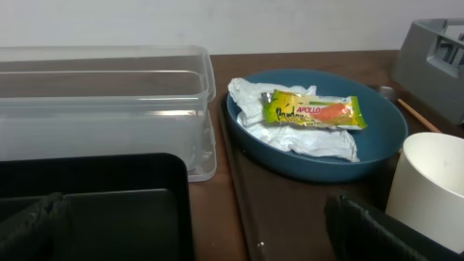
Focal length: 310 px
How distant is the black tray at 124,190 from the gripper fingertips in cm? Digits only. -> 23.5
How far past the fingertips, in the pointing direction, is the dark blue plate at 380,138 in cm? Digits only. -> 22.2
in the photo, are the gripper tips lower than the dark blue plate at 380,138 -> yes
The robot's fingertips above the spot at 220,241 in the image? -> yes
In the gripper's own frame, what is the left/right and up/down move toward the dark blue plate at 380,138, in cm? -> right 20.9 and down 12.0
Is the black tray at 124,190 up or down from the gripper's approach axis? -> down
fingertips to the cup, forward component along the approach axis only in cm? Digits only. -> 8.9
